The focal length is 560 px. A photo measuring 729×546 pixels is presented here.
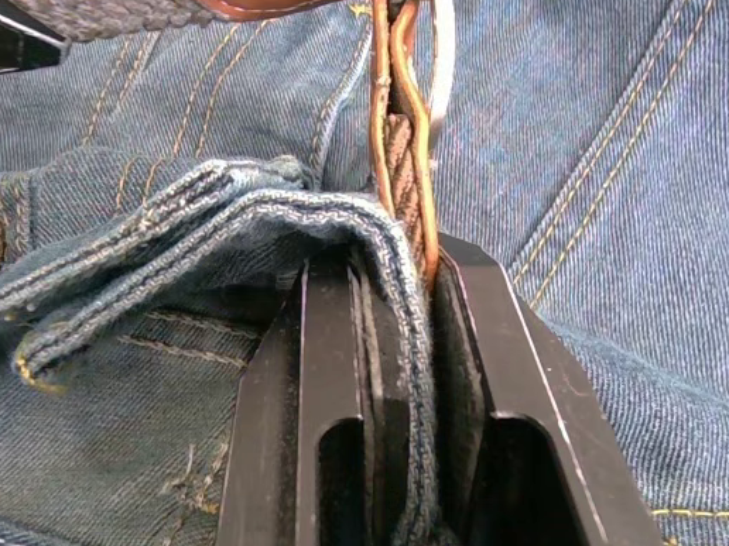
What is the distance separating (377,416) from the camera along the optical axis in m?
0.063

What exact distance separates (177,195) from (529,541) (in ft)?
0.198

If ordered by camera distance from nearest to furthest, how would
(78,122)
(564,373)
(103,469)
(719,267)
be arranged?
(564,373) < (103,469) < (719,267) < (78,122)

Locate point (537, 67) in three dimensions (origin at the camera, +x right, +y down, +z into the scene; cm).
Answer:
(4.6, -5.5, 14.9)

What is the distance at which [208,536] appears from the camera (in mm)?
83

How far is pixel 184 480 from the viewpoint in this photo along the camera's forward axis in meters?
0.088

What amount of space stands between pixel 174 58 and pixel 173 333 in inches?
4.14

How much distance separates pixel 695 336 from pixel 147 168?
118 mm

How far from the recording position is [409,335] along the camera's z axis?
0.068m

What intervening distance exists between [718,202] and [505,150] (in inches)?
1.89

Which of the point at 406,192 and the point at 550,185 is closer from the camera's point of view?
the point at 406,192

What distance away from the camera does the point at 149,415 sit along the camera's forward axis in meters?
0.096

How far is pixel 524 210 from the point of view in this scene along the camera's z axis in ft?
0.420

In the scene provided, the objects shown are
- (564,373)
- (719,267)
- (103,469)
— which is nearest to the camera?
(564,373)

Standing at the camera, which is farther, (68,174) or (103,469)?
(68,174)

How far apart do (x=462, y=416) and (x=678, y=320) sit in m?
0.072

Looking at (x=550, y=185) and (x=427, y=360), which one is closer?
(x=427, y=360)

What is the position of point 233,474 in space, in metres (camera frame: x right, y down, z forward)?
(-0.013, 0.020, 0.055)

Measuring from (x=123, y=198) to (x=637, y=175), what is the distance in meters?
0.115

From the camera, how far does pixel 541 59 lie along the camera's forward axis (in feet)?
0.492

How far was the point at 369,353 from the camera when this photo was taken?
0.065m

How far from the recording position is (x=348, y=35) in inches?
6.43

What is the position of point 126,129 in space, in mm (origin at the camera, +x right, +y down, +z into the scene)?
(-69, -42, 157)
